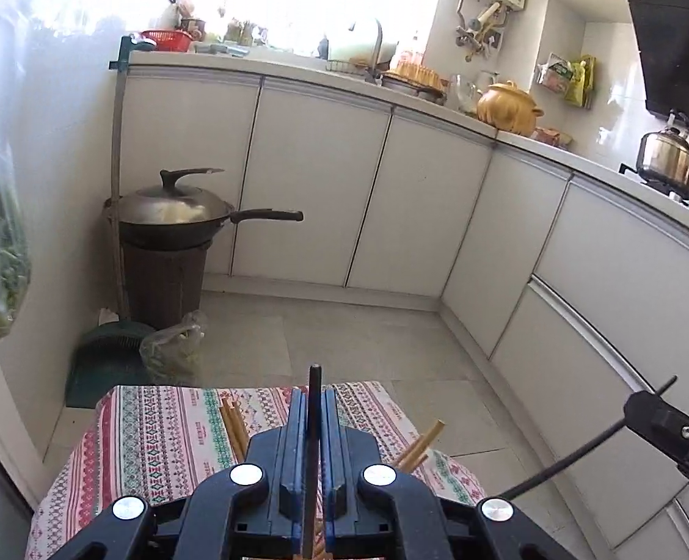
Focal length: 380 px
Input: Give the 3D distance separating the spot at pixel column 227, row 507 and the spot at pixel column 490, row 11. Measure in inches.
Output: 77.4
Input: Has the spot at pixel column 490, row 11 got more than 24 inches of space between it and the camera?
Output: Yes.
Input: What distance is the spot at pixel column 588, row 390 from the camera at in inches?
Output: 29.7
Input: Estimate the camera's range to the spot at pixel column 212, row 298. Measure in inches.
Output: 47.9
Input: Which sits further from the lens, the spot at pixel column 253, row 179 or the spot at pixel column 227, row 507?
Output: spot at pixel column 253, row 179
